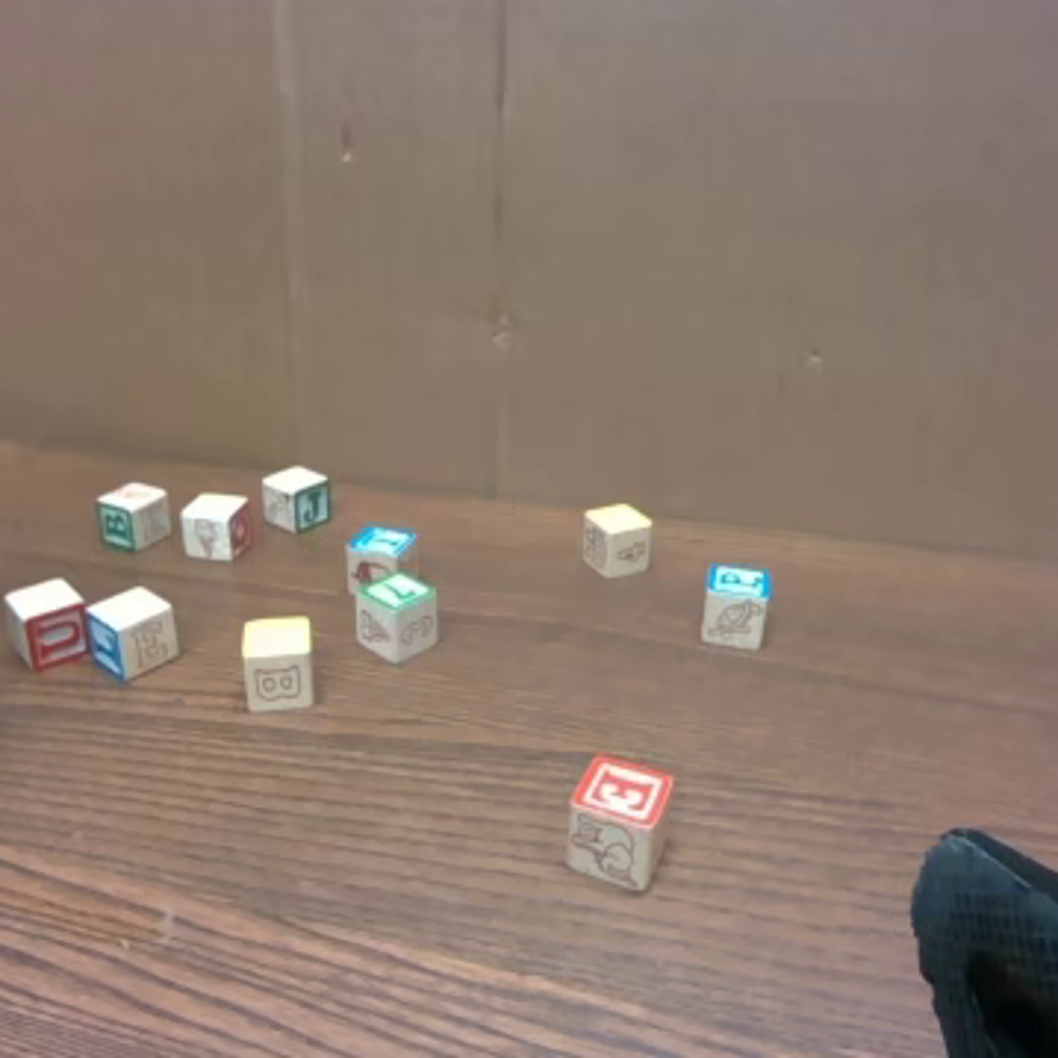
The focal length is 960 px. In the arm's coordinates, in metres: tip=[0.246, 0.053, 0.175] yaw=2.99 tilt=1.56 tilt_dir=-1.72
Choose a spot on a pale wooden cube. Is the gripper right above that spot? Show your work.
Pale wooden cube: at (623, 794)
Where the gripper would land: below the image
Offset right in the image ≈ 0.058 m
Offset up in the image ≈ 0.192 m
Image right, in the arm's axes = (cos(yaw), sin(yaw)) = (cos(2.99), sin(2.99)) = (-0.989, 0.151)
Image up, in the arm's axes = (-sin(yaw), cos(yaw)) = (-0.151, -0.989)
Move = offset right · image right + offset up · image up = 0.058 · (-0.989, 0.151) + 0.192 · (-0.151, -0.989) = (-0.086, -0.181) m
Goal = tip + move = (0.246, 0.053) + (-0.086, -0.181) = (0.160, -0.128) m
Distance to move = √((-0.086)² + (-0.181)²) = 0.200 m
Lined up (within 0.02 m)? 0.200 ≥ 0.02, so no
